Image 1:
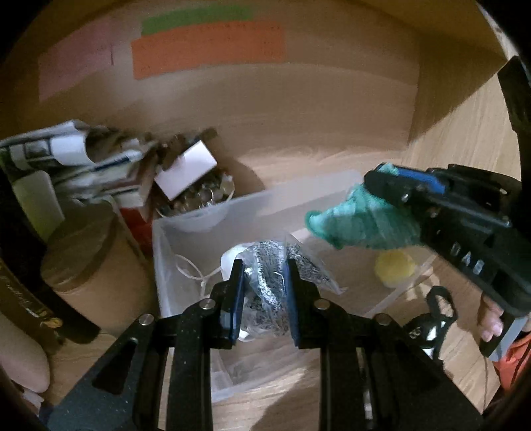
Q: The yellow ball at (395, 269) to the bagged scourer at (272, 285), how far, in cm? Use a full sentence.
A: As the crow flies, the yellow ball at (395, 269) to the bagged scourer at (272, 285) is 15 cm.
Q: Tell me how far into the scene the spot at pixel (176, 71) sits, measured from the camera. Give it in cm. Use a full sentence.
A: From the viewpoint of this photo, the spot at pixel (176, 71) is 19 cm away.
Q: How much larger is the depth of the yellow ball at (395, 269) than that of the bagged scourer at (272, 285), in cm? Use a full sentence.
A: From the camera, the yellow ball at (395, 269) is more distant than the bagged scourer at (272, 285) by 7 cm.
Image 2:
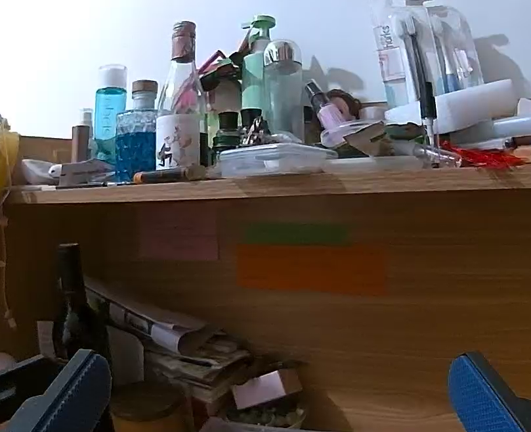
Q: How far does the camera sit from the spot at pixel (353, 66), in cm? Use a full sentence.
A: The spot at pixel (353, 66) lies at roughly 49 cm from the camera.
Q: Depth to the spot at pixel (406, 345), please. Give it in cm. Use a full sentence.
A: The spot at pixel (406, 345) appears at a camera distance of 47 cm.
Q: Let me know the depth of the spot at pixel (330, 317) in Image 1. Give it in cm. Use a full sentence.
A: Seen from the camera, the spot at pixel (330, 317) in Image 1 lies at a depth of 7 cm.
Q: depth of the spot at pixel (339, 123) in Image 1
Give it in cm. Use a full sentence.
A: The camera depth at the spot at pixel (339, 123) in Image 1 is 31 cm.
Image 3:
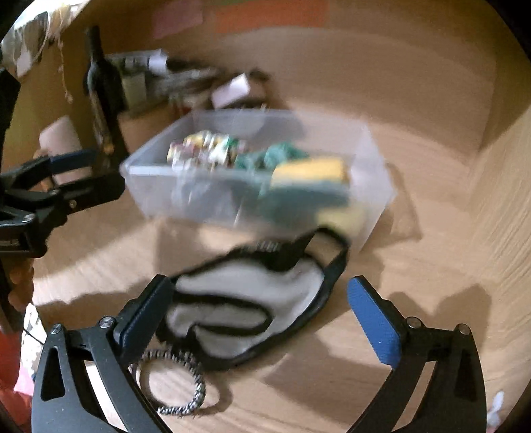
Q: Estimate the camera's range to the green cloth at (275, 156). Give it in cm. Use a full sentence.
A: The camera depth at the green cloth at (275, 156) is 20 cm.
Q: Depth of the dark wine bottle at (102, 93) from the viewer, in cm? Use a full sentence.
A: The dark wine bottle at (102, 93) lies at roughly 21 cm from the camera.
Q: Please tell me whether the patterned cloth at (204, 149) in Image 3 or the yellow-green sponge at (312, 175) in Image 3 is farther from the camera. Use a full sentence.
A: Comparing how far the patterned cloth at (204, 149) in Image 3 and the yellow-green sponge at (312, 175) in Image 3 are from the camera, the farther is the patterned cloth.
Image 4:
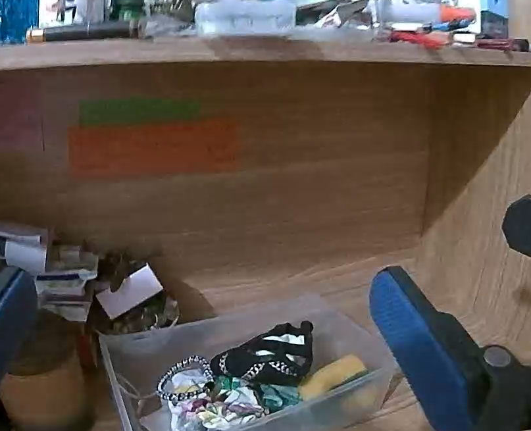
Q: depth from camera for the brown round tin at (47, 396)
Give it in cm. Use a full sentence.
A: From the lens, the brown round tin at (47, 396) is about 28 cm away.
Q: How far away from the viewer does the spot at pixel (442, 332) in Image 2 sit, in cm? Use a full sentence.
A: The z-distance from the camera to the spot at pixel (442, 332) in Image 2 is 45 cm.
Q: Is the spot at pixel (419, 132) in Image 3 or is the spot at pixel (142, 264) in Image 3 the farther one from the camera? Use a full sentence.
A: Out of the spot at pixel (419, 132) in Image 3 and the spot at pixel (142, 264) in Image 3, the one further from the camera is the spot at pixel (419, 132) in Image 3.
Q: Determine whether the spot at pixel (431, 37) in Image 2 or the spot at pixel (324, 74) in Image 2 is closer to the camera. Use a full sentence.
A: Of the two, the spot at pixel (431, 37) in Image 2 and the spot at pixel (324, 74) in Image 2, the one nearest the camera is the spot at pixel (431, 37) in Image 2.
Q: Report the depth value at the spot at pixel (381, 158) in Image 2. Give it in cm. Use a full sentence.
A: The spot at pixel (381, 158) in Image 2 appears at a camera distance of 27 cm.
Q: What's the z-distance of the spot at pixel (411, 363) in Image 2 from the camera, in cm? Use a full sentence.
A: Seen from the camera, the spot at pixel (411, 363) in Image 2 lies at a depth of 47 cm.
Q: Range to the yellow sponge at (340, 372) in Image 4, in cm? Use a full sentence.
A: The distance between the lens and the yellow sponge at (340, 372) in Image 4 is 35 cm.
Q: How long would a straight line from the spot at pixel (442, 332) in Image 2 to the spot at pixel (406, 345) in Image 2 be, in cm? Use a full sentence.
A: Measured in 3D, the distance from the spot at pixel (442, 332) in Image 2 to the spot at pixel (406, 345) in Image 2 is 5 cm.
